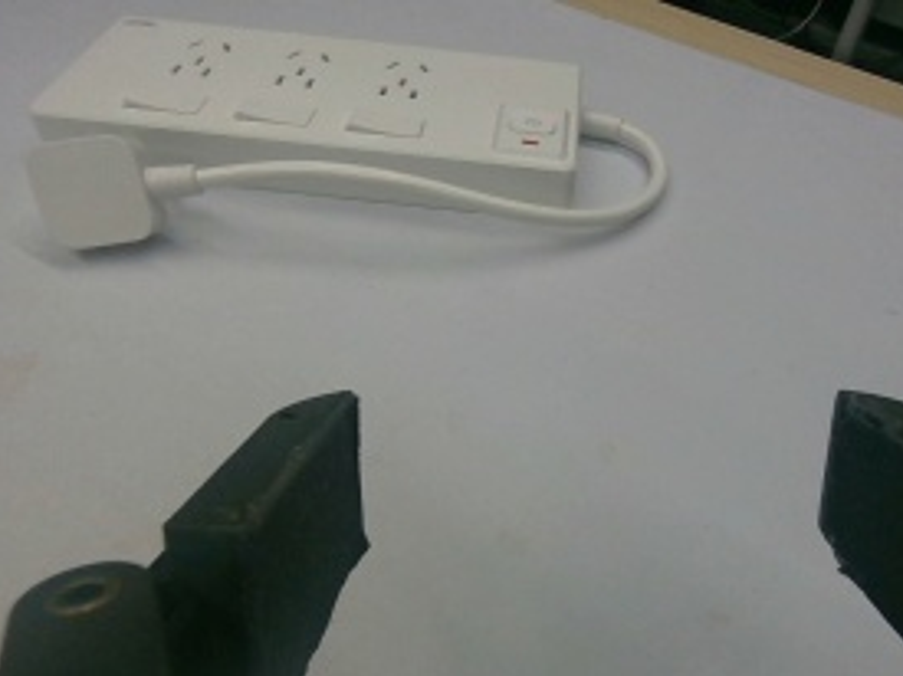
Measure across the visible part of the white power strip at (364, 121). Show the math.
True size ≈ 21.8 cm
Edges: (43, 135), (584, 112)
Apparent size = √((584 − 43)² + (135 − 112)²) = 541 px
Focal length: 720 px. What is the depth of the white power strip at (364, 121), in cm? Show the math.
Depth = focal length × true size ÷ apparent size = 720 × 21.8 ÷ 541 = 29.0 cm
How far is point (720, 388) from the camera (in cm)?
24.0
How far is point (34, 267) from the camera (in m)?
0.253
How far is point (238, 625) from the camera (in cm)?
6.8
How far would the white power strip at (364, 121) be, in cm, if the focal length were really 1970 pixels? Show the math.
Depth = focal length × true size ÷ apparent size = 1970 × 21.8 ÷ 541 = 79.4 cm
